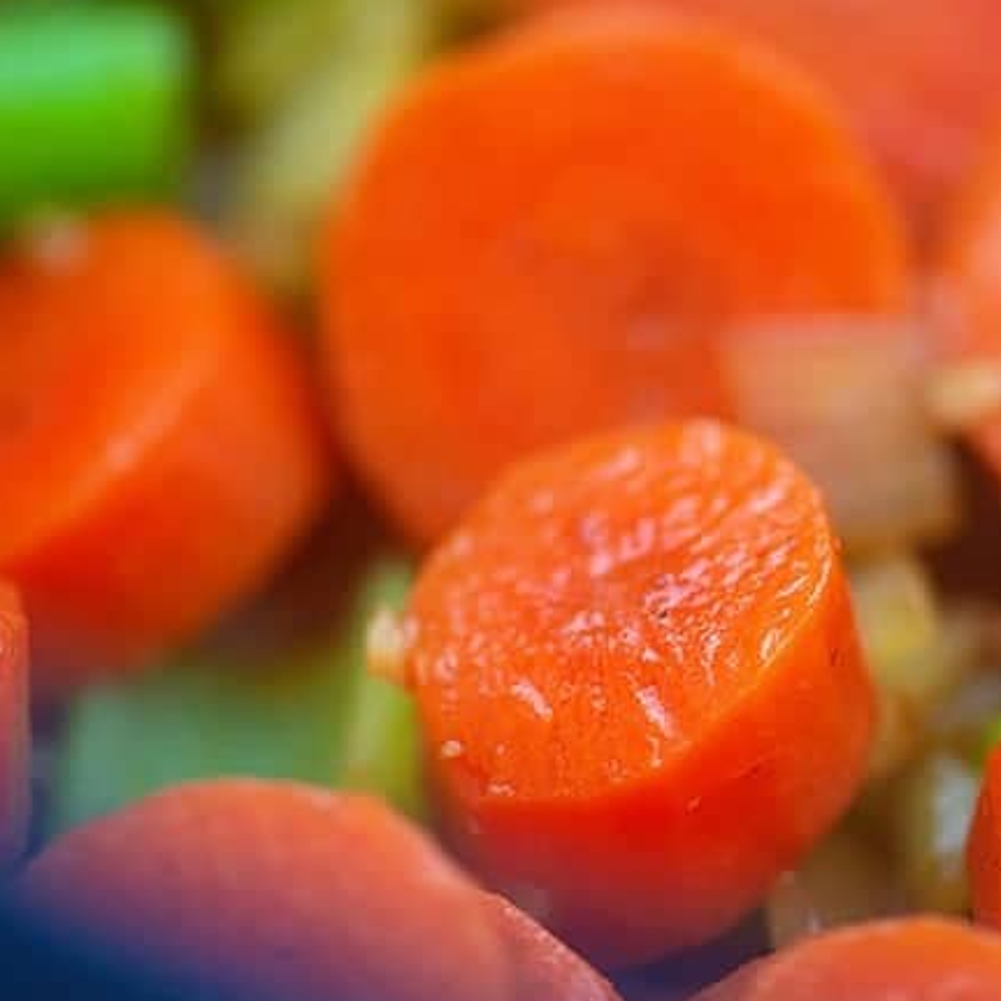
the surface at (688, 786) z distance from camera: 14.0 cm
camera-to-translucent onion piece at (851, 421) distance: 16.1 cm
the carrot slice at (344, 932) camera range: 12.4 cm
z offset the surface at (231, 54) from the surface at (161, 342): 2.8 cm
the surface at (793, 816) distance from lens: 14.4 cm
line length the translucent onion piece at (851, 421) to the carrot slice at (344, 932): 4.5 cm
